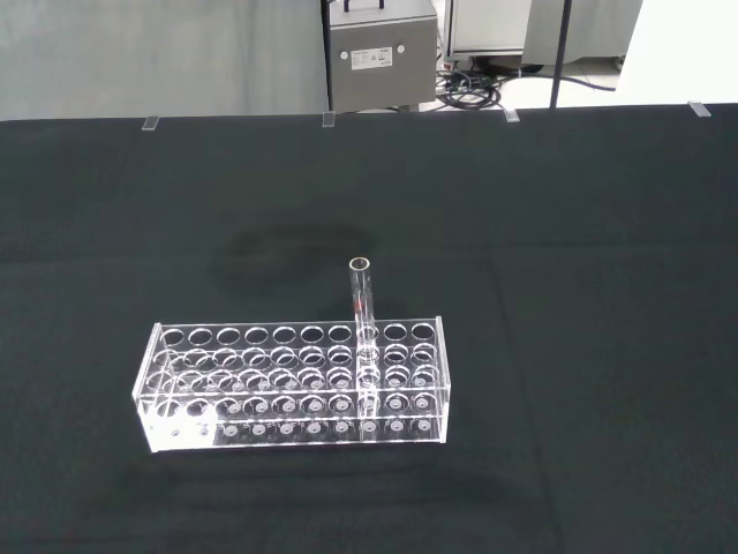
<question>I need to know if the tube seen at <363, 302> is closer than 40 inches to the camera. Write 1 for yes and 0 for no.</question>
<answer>1</answer>
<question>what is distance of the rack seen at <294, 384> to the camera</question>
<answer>24 inches</answer>
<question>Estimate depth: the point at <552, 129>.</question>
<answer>40 inches</answer>
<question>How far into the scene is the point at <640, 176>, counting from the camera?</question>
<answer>36 inches</answer>
